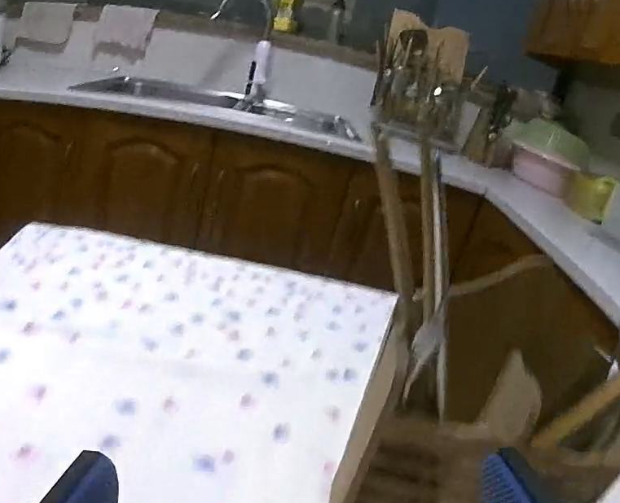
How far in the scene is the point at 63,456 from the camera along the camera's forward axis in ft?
0.883

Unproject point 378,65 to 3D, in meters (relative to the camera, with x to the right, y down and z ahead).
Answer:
(0.218, -0.598, 1.525)

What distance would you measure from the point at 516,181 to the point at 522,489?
1.648 m

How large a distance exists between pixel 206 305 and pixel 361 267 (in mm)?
933

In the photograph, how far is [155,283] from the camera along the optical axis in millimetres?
494

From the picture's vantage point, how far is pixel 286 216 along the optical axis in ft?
4.319

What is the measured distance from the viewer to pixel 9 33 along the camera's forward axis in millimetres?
1542

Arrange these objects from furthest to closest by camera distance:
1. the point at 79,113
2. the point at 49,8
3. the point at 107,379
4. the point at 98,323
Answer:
the point at 49,8 > the point at 79,113 > the point at 98,323 > the point at 107,379

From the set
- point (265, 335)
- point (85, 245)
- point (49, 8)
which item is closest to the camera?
point (265, 335)

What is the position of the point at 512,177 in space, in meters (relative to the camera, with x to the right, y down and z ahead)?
(0.690, -0.270, 1.624)

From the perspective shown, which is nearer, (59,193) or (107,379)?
(107,379)

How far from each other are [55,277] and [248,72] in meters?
1.387

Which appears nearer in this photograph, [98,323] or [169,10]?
[98,323]

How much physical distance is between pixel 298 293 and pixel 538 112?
1646 millimetres

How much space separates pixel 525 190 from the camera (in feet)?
4.797

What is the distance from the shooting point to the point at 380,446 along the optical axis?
8.83 inches

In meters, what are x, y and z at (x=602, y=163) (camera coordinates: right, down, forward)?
(1.045, -0.348, 1.576)

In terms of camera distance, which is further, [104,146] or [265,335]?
[104,146]

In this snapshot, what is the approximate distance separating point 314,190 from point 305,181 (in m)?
0.033

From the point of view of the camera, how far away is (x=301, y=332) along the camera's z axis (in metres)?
0.479

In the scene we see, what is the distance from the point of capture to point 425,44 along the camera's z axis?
1490 mm

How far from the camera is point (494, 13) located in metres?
1.768

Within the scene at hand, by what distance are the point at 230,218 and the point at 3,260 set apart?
0.869 m
